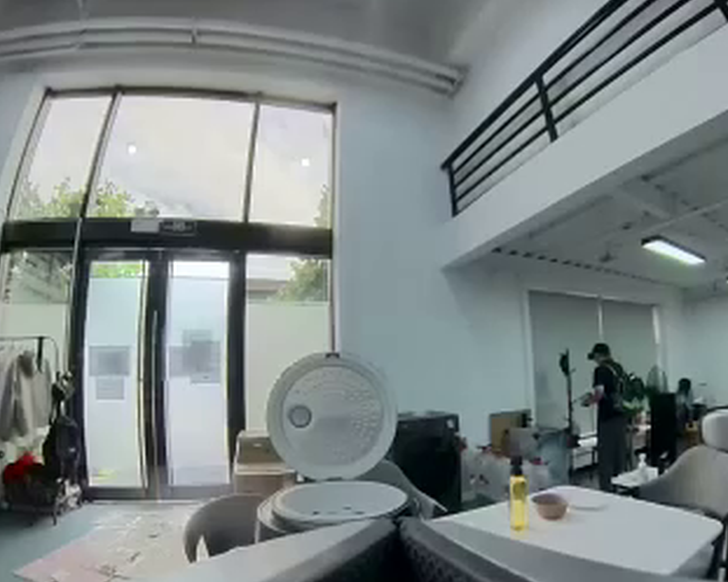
Q1. How far from the spot at pixel (429, 143) is the cooker @ (333, 503)?
A1. ~4.87 metres

Q2. Under 2 metres from the camera, the spot at pixel (429, 143)?
A2. Nope

Q3. Out of the spot at pixel (223, 459) and the spot at pixel (371, 195), which one is the farther away?
A3. The spot at pixel (371, 195)

Q4. Any idea how far the spot at pixel (120, 132) is from the spot at pixel (441, 398)?
A4. ~5.01 metres

Q5. Less than 0.9 metres from the camera: is that where the cooker @ (333, 503) is?
A5. Yep

Q6. Camera distance of the spot at pixel (214, 370)?
A6. ~3.56 metres

Q7. Please tell me the depth of the spot at pixel (392, 57) as seen from the camera.
A7. ~4.28 metres

Q8. Distance of the spot at pixel (120, 132) from the lens?
A8. ~3.87 metres

